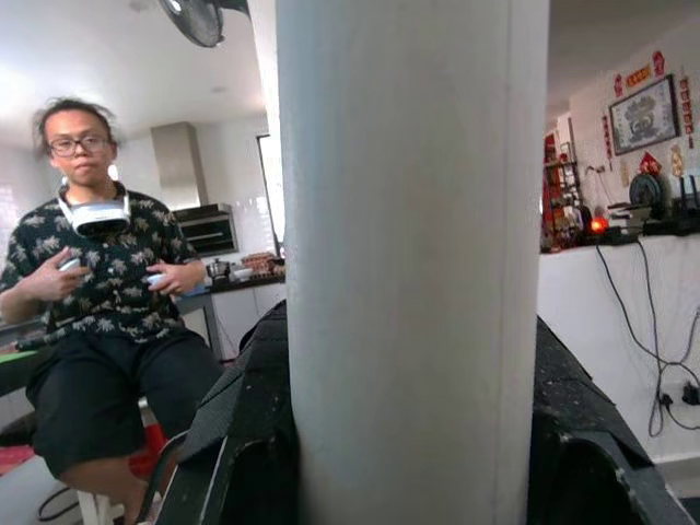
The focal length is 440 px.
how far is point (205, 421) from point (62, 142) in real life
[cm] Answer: About 135.5 cm, straight-line.
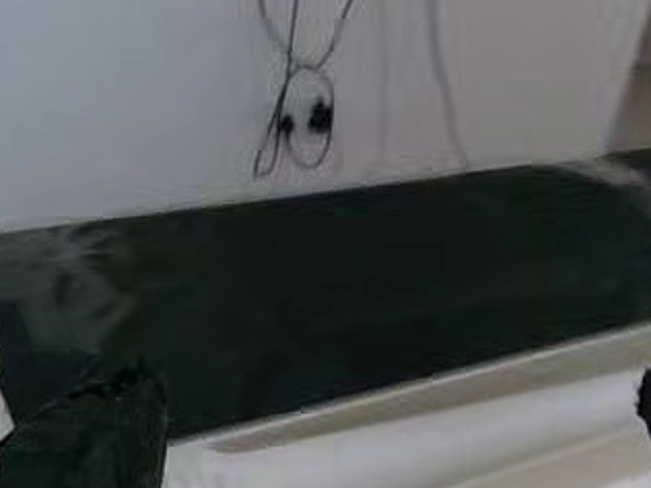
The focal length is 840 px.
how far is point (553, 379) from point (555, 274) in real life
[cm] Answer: About 16.0 cm, straight-line.
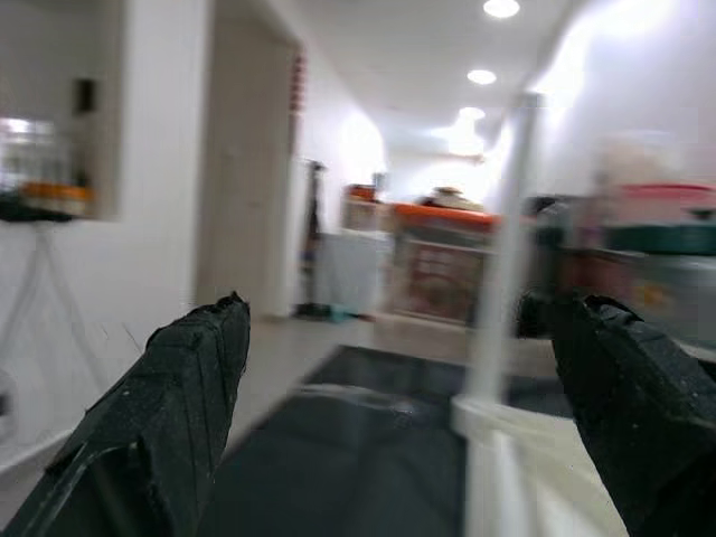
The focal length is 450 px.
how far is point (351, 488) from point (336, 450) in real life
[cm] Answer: About 6.7 cm, straight-line.
